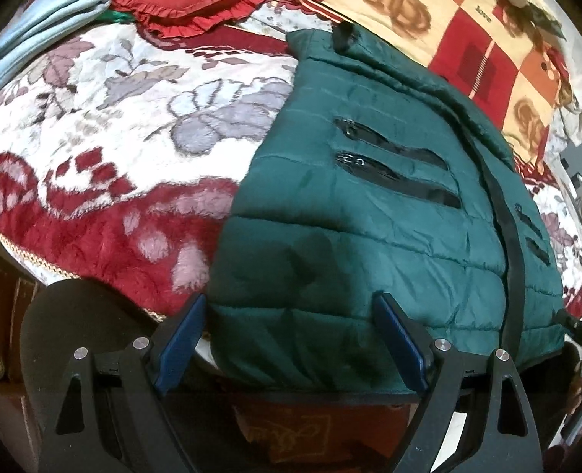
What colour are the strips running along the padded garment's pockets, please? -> Black or very dark
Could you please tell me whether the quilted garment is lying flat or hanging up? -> It is lying spread out flat on a patterned cloth.
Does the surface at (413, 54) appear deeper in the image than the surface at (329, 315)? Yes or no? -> yes
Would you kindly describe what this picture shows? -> A dark green quilted garment is laid out on a red, white and grey patterned cloth, with other folded fabrics around it and dark gripper parts in the foreground.
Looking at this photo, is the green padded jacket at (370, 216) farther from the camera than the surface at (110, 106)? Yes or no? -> no
